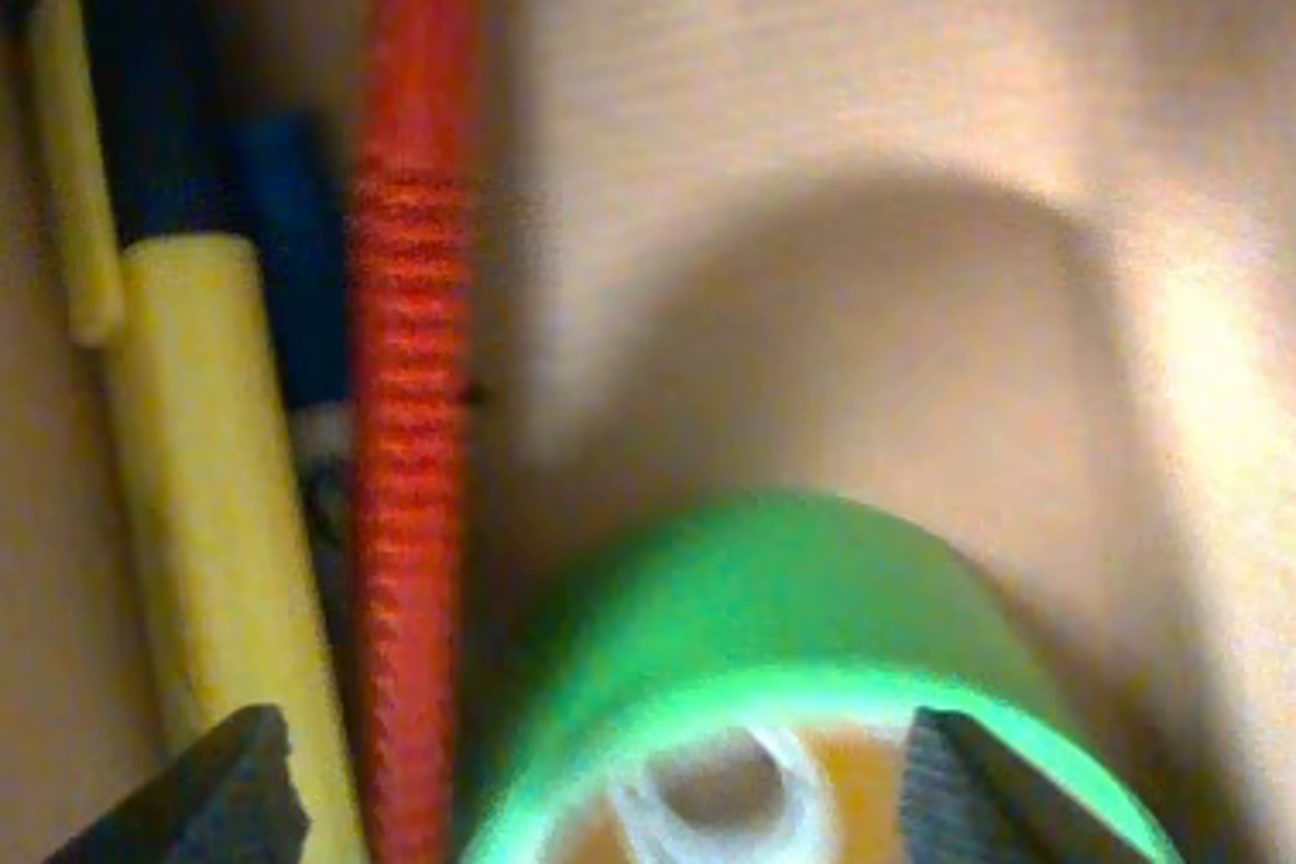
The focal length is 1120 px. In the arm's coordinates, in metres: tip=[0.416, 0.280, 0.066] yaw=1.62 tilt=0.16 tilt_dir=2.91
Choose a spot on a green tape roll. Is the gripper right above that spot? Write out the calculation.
Green tape roll: pixel (773, 649)
Going straight down, the gripper lands at: (587, 458)
Gap right in the image ≈ 0.020 m
Gap up in the image ≈ -0.007 m
Image right, in the arm's axes = (cos(yaw), sin(yaw)) = (cos(1.62), sin(1.62)) = (-0.049, 0.999)
Image up, in the arm's axes = (-sin(yaw), cos(yaw)) = (-0.999, -0.049)
Move = gap right · image right + gap up · image up = 0.020 · (-0.049, 0.999) + (-0.007) · (-0.999, -0.049) = (0.006, 0.020) m
Target = tip + move = (0.416, 0.280) + (0.006, 0.020) = (0.422, 0.300) m
Length of the move = √(0.006² + 0.020²) = 0.021 m
Lined up (within 0.02 m)? 0.021 ≥ 0.02, so no
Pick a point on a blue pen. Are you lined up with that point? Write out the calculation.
Blue pen: pixel (293, 255)
Going straight down, the gripper lands at: (587, 458)
Gap right in the image ≈ -0.037 m
Gap up in the image ≈ 0.033 m
Image right, in the arm's axes = (cos(yaw), sin(yaw)) = (cos(1.62), sin(1.62)) = (-0.049, 0.999)
Image up, in the arm's axes = (-sin(yaw), cos(yaw)) = (-0.999, -0.049)
Move = gap right · image right + gap up · image up = -0.037 · (-0.049, 0.999) + 0.033 · (-0.999, -0.049) = (-0.031, -0.039) m
Target = tip + move = (0.416, 0.280) + (-0.031, -0.039) = (0.385, 0.241) m
Length of the move = √((-0.031)² + (-0.039)²) = 0.050 m
Lined up (within 0.02 m)? 0.050 ≥ 0.02, so no
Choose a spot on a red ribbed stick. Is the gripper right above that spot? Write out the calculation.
Red ribbed stick: pixel (409, 358)
Going straight down, the gripper lands at: (587, 458)
Gap right in the image ≈ -0.022 m
Gap up in the image ≈ 0.023 m
Image right, in the arm's axes = (cos(yaw), sin(yaw)) = (cos(1.62), sin(1.62)) = (-0.049, 0.999)
Image up, in the arm's axes = (-sin(yaw), cos(yaw)) = (-0.999, -0.049)
Move = gap right · image right + gap up · image up = -0.022 · (-0.049, 0.999) + 0.023 · (-0.999, -0.049) = (-0.022, -0.023) m
Target = tip + move = (0.416, 0.280) + (-0.022, -0.023) = (0.394, 0.257) m
Length of the move = √((-0.022)² + (-0.023)²) = 0.032 m
Lined up (within 0.02 m)? 0.032 ≥ 0.02, so no
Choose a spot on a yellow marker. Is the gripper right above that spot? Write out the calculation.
Yellow marker: pixel (224, 529)
Going straight down, the gripper lands at: (587, 458)
Gap right in the image ≈ -0.042 m
Gap up in the image ≈ 0.006 m, after correcting for the viewing angle (in raw pixels, the point is below the landing spot)
Image right, in the arm's axes = (cos(yaw), sin(yaw)) = (cos(1.62), sin(1.62)) = (-0.049, 0.999)
Image up, in the arm's axes = (-sin(yaw), cos(yaw)) = (-0.999, -0.049)
Move = gap right · image right + gap up · image up = -0.042 · (-0.049, 0.999) + 0.006 · (-0.999, -0.049) = (-0.004, -0.042) m
Target = tip + move = (0.416, 0.280) + (-0.004, -0.042) = (0.412, 0.238) m
Length of the move = √((-0.004)² + (-0.042)²) = 0.042 m
Lined up (within 0.02 m)? 0.042 ≥ 0.02, so no
